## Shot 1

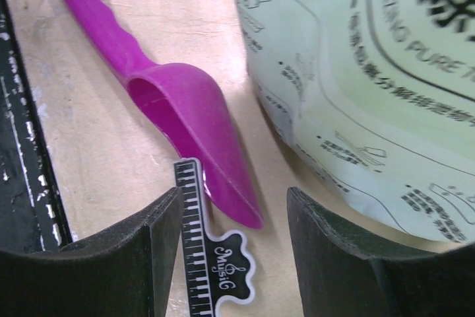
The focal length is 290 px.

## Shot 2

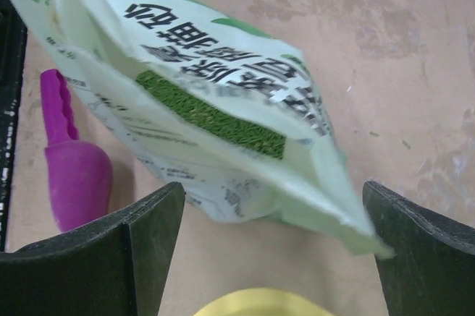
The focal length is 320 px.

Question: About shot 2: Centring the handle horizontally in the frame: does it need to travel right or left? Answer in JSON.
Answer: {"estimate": "right"}

